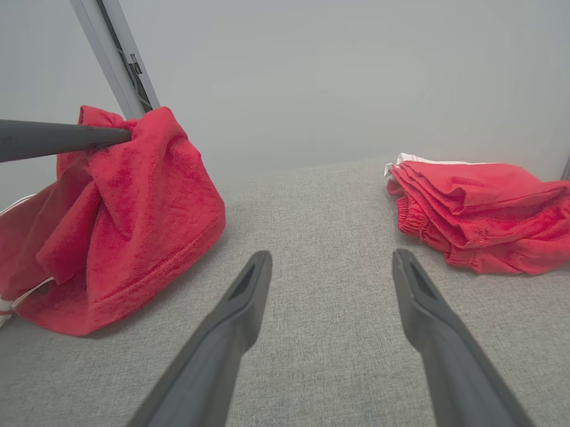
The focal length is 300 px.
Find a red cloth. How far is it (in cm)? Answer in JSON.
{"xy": [116, 228], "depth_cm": 20.8}
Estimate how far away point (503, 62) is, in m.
0.60
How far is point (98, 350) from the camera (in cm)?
19.3
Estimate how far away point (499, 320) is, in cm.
19.3
